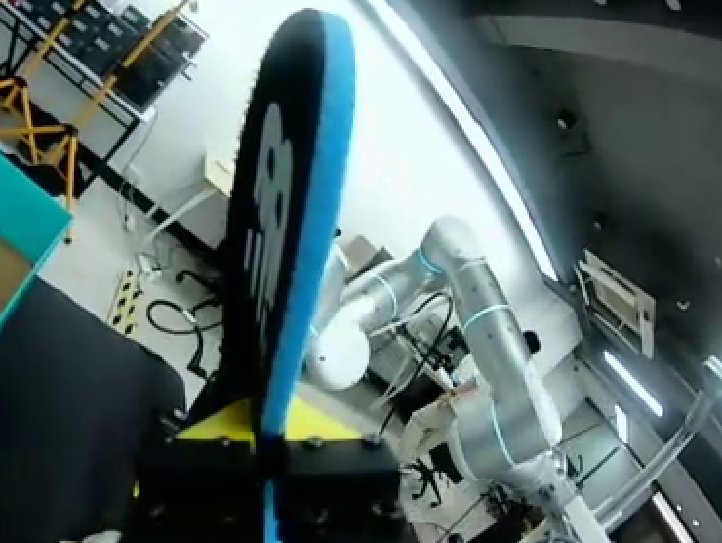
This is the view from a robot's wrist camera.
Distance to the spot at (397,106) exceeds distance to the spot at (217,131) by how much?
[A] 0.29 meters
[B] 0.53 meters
[B]
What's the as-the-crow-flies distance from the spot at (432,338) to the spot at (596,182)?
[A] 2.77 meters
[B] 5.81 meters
[A]
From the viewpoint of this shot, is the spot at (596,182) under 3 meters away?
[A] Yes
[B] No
[B]
